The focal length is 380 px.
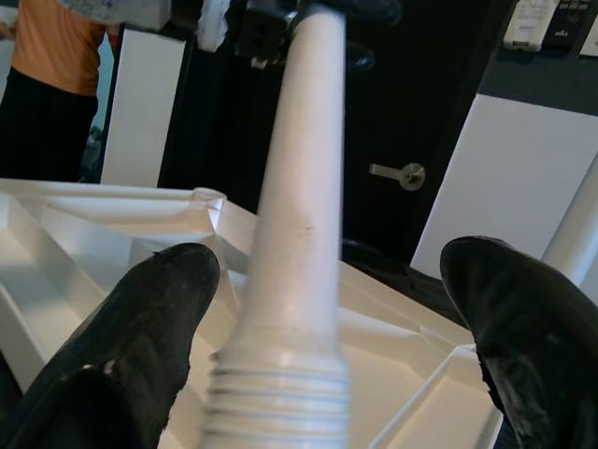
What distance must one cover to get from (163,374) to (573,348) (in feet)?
0.236

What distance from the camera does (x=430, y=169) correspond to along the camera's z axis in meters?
0.835

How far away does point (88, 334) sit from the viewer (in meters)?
0.062

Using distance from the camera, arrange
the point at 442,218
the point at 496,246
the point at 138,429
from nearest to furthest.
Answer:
the point at 138,429
the point at 496,246
the point at 442,218

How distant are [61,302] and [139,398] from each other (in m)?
0.233

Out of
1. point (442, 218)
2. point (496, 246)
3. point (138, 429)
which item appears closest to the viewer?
point (138, 429)

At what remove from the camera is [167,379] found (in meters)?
0.071

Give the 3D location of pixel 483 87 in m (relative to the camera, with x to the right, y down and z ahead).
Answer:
(0.389, -0.279, 0.780)

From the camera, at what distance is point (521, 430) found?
2.73 inches

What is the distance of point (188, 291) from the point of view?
0.267ft

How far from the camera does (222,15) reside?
0.715 feet

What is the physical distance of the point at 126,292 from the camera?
0.230 feet

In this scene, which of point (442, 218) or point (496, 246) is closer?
point (496, 246)

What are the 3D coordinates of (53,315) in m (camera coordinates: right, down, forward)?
(-0.155, 0.060, 0.240)

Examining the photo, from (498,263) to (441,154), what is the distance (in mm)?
811

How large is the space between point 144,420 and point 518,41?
88.8 cm

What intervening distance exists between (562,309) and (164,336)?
7.3cm

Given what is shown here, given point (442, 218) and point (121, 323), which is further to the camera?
point (442, 218)

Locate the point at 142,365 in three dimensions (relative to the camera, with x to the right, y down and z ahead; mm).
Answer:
(-26, 24, 64)

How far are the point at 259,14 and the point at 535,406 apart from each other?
0.713ft

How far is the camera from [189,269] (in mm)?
85

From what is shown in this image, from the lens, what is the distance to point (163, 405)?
0.227ft
